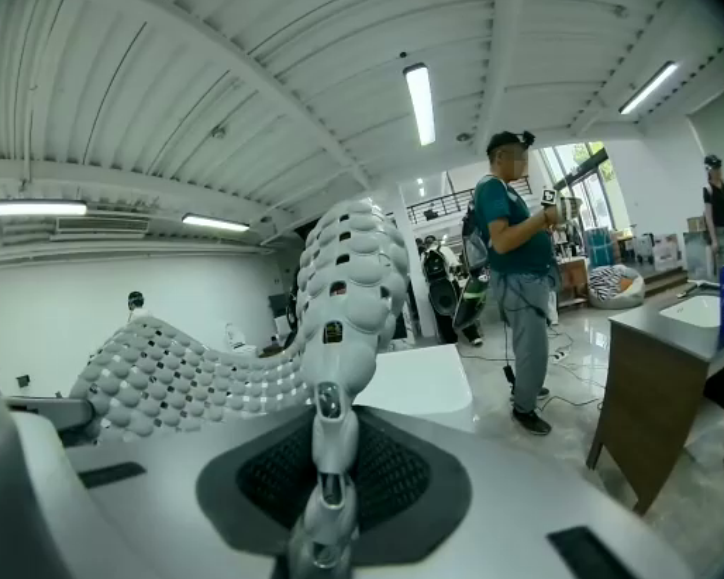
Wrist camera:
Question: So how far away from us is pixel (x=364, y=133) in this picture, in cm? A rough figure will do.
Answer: Estimated at 234cm.

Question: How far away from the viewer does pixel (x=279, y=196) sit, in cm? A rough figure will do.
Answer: Approximately 333cm.

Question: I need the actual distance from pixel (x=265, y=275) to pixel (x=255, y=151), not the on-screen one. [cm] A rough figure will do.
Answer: My estimate is 359cm.

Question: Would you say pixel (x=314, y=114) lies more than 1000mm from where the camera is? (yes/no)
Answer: yes

